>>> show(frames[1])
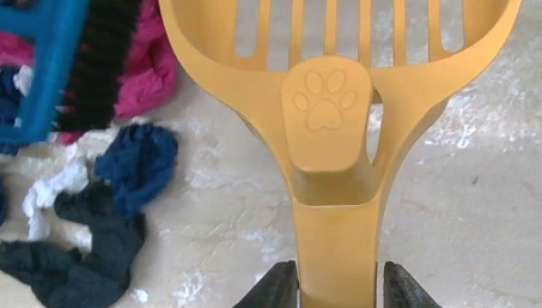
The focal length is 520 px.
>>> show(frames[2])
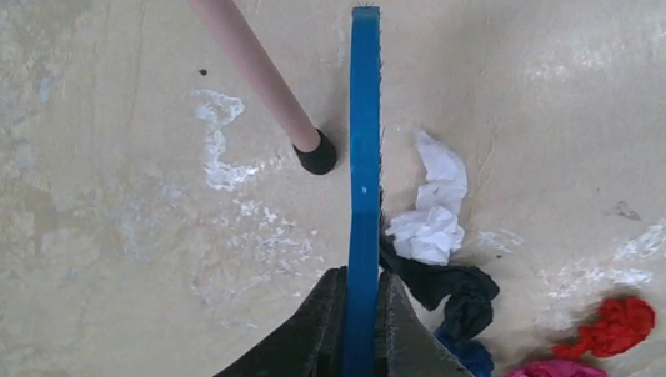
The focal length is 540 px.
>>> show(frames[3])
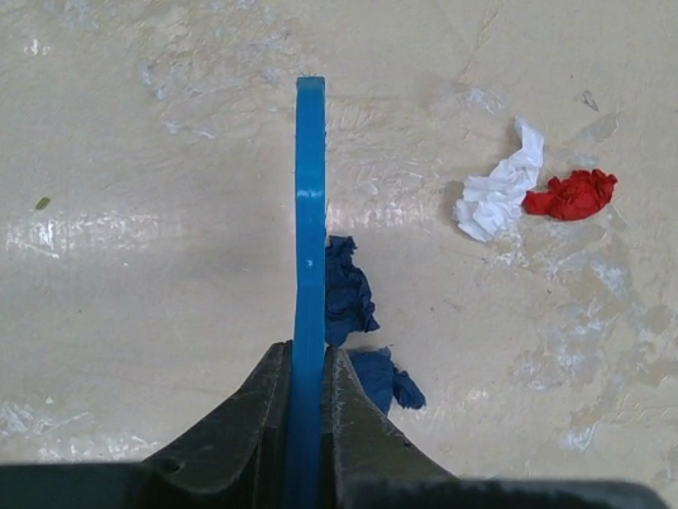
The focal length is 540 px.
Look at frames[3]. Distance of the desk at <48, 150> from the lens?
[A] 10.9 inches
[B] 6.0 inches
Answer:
[A] 10.9 inches
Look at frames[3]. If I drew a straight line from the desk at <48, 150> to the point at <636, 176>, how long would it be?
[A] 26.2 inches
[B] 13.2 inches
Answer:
[B] 13.2 inches
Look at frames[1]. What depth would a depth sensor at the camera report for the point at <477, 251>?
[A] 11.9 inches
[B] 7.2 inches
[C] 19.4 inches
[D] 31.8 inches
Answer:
[A] 11.9 inches
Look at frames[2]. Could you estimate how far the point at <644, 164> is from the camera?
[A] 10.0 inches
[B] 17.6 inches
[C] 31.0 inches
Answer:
[A] 10.0 inches
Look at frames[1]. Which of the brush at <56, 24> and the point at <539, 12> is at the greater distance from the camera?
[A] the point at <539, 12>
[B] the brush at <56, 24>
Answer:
[A] the point at <539, 12>
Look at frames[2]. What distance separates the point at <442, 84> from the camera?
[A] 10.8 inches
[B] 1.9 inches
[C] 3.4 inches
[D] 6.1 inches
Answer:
[A] 10.8 inches
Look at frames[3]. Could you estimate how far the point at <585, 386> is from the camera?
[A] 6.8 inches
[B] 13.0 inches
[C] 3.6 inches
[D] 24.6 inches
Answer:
[B] 13.0 inches
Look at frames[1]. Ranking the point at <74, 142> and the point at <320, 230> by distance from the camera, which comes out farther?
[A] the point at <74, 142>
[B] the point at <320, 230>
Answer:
[A] the point at <74, 142>
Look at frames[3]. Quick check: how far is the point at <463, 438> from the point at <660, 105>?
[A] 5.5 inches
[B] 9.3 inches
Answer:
[B] 9.3 inches
